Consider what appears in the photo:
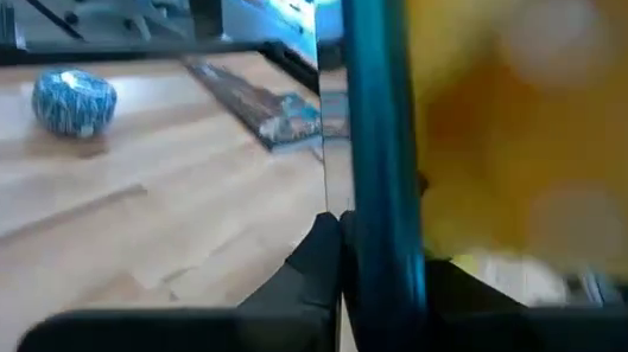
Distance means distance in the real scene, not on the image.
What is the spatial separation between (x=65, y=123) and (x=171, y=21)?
272.3cm

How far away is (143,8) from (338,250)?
2.981 m

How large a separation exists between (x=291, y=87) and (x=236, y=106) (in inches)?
7.22

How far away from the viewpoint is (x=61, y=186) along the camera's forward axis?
31.0cm

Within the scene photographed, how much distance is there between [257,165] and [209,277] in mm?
185

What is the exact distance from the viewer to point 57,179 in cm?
31.4

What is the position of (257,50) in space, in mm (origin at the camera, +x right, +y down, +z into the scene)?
(-113, -250, 762)

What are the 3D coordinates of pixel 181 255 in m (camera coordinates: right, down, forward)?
(-0.107, 0.064, 0.314)

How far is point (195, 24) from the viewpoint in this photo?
2818mm

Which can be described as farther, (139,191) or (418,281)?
(139,191)

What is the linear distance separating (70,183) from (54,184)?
0.012 metres

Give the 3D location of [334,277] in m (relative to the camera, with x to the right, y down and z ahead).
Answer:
(0.004, 0.019, 0.071)

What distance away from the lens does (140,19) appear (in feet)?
8.498

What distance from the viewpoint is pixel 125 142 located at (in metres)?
0.387

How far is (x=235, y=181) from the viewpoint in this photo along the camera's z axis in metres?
0.423

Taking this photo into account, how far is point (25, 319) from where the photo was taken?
22.7 centimetres

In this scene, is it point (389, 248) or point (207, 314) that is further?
point (389, 248)

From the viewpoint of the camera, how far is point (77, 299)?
24.9cm

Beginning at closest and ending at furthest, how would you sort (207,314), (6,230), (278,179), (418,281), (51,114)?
1. (207,314)
2. (418,281)
3. (6,230)
4. (51,114)
5. (278,179)

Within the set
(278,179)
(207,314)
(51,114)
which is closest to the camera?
(207,314)

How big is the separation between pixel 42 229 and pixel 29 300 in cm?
5.8

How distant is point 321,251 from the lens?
0.264 ft

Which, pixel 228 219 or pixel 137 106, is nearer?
pixel 228 219
